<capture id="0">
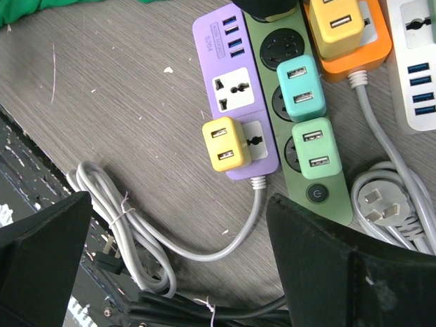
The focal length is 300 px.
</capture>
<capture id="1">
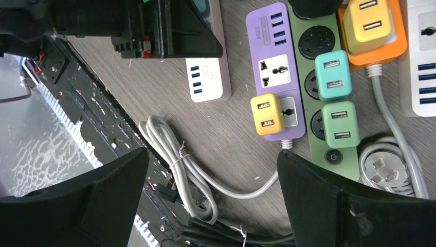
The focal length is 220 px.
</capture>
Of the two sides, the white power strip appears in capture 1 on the right.
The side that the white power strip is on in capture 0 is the right.
